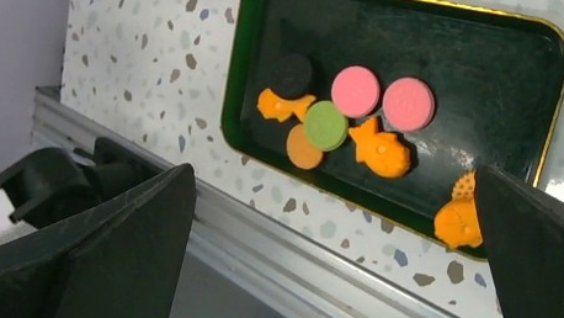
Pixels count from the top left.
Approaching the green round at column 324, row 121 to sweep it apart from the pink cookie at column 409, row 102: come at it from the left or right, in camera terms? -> right
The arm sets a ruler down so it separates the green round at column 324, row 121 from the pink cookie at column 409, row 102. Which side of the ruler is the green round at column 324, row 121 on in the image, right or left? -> left
